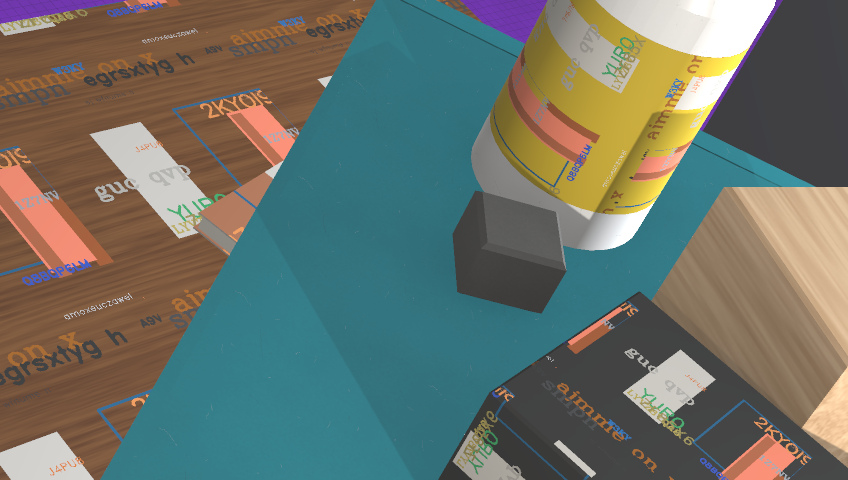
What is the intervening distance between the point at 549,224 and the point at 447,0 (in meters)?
0.75

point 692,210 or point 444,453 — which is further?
point 692,210

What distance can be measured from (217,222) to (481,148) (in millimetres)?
448

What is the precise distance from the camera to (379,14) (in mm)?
619

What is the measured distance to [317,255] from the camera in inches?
20.48

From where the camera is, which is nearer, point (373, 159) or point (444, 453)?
point (444, 453)

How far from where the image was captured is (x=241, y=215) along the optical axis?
101.3 cm

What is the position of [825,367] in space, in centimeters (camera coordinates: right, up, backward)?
(9.9, -3.2, -47.2)

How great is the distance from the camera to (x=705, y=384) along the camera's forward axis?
18.72 inches

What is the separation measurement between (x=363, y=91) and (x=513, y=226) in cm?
8.2

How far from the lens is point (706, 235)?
0.51 meters

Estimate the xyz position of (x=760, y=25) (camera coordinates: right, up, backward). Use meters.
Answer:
(0.093, 0.059, -0.529)

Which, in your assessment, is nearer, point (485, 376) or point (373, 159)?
point (485, 376)

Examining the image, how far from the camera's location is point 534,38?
550mm

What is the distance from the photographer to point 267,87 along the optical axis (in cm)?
112.5

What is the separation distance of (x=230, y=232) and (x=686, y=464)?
0.58 metres

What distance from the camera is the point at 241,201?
102.2 cm
